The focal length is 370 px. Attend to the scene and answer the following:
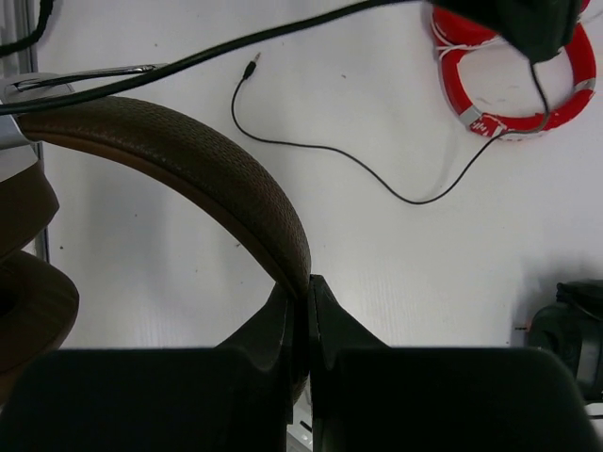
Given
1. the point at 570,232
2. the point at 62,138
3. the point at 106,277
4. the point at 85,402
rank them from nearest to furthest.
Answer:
the point at 85,402 → the point at 62,138 → the point at 106,277 → the point at 570,232

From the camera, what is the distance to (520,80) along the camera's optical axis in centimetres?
41.8

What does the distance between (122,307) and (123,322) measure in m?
0.015

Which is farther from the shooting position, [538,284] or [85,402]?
[538,284]

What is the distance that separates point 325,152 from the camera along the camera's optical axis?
1.316 ft

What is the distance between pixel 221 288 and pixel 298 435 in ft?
0.538

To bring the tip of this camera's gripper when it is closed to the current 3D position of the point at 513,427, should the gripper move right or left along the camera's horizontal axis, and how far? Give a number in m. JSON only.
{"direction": "right", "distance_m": 0.019}

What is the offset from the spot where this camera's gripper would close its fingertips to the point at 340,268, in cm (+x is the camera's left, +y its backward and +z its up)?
(-3.7, -24.3, -1.9)

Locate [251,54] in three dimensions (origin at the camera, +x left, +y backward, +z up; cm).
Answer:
(6.3, -40.6, 19.5)

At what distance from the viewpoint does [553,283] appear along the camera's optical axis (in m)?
0.401

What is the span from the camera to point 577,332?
327 millimetres

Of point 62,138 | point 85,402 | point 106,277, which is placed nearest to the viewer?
point 85,402

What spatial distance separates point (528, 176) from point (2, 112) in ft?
1.486

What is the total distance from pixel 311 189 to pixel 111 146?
1.007 ft

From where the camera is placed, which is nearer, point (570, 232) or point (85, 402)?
point (85, 402)

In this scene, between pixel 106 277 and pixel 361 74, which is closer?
pixel 106 277

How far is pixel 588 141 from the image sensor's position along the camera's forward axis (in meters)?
0.416

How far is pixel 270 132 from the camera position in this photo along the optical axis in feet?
1.314

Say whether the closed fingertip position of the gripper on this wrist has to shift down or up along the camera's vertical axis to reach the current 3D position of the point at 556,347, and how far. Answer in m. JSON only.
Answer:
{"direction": "down", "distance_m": 0.086}

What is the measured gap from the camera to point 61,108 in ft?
0.333

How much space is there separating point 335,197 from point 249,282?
128mm

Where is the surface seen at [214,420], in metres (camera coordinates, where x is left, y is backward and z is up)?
(0.009, -0.036, -0.019)

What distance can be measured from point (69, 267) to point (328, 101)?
1.070 ft

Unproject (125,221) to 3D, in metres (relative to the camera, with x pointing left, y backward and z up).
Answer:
(0.192, -0.387, 0.009)

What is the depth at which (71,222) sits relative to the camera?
1.262 ft

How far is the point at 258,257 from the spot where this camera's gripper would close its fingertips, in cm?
4.2

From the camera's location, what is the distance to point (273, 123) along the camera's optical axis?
401mm
